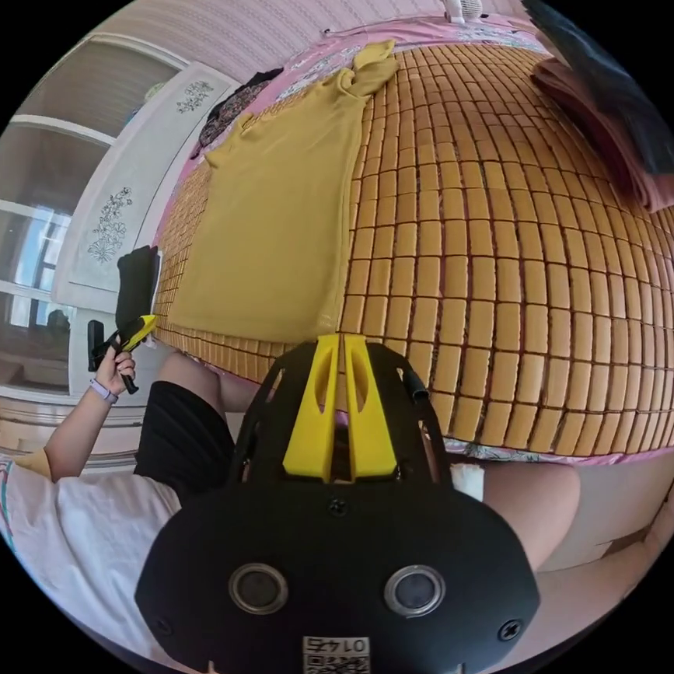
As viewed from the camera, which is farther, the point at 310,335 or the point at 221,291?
the point at 221,291

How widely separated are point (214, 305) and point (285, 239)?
201 mm

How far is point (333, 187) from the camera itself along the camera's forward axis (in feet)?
0.891

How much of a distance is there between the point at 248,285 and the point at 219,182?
0.465m

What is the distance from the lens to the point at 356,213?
25.0 centimetres

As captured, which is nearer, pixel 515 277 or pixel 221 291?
pixel 515 277

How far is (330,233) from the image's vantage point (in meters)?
0.264

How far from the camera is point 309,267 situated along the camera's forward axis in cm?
27.3

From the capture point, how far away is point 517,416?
142mm

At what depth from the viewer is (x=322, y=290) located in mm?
258

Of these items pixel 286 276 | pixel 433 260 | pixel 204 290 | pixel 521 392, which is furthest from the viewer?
pixel 204 290

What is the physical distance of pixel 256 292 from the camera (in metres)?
0.320

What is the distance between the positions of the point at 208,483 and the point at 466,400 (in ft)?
1.421

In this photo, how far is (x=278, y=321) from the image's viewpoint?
0.289 metres

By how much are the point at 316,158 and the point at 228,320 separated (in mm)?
322

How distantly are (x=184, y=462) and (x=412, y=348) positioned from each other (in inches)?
17.18

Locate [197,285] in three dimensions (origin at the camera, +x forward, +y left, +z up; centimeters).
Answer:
(44.2, 32.8, 11.9)

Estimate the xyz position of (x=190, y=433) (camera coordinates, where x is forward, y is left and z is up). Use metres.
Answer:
(0.367, 0.303, -0.199)

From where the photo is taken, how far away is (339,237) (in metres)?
0.256

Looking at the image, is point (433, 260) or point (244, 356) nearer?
point (433, 260)

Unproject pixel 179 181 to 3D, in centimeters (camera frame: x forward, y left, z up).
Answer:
(91.0, 96.2, 93.9)

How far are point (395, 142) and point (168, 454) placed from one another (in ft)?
2.124

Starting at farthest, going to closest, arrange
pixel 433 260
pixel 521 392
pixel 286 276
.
1. pixel 286 276
2. pixel 433 260
3. pixel 521 392
